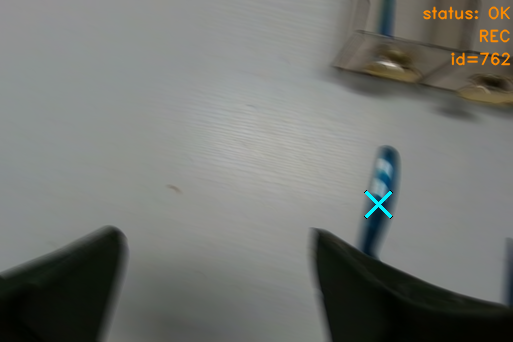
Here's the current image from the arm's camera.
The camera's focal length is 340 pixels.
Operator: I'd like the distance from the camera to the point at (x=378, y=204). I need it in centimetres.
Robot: 30
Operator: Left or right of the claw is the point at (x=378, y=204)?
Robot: right
